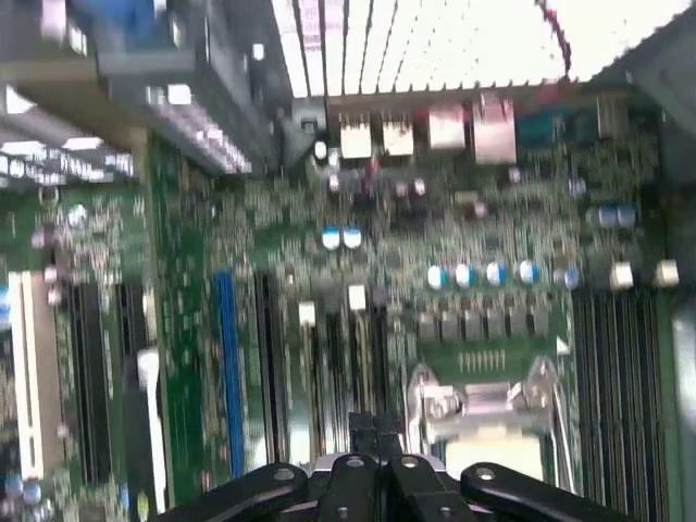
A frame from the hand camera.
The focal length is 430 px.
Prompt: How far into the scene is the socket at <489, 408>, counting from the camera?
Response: From the viewpoint of this photo, the socket at <489, 408> is 194 mm away.

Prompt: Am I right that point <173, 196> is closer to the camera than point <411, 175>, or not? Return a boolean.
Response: True

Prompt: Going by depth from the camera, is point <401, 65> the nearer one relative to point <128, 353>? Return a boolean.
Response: True

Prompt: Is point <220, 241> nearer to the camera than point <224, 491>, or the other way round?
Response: For point <224, 491> versus point <220, 241>, closer to the camera is point <224, 491>.

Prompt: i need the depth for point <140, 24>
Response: In camera coordinates, point <140, 24> has a depth of 82 mm.

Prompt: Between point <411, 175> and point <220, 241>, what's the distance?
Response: The distance from point <411, 175> to point <220, 241> is 92 mm.

